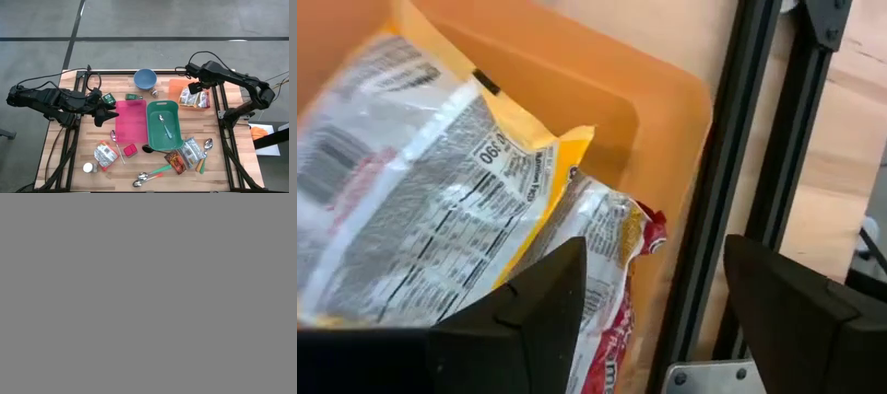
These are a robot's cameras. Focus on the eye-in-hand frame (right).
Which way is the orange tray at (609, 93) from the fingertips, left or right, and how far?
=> The lateral shift required before the jaws line up with the orange tray at (609, 93) is 0.9 in to the left.
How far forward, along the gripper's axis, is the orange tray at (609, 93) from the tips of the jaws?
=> Along where the gripper points, the separation between its tips and the orange tray at (609, 93) is 5.3 in.
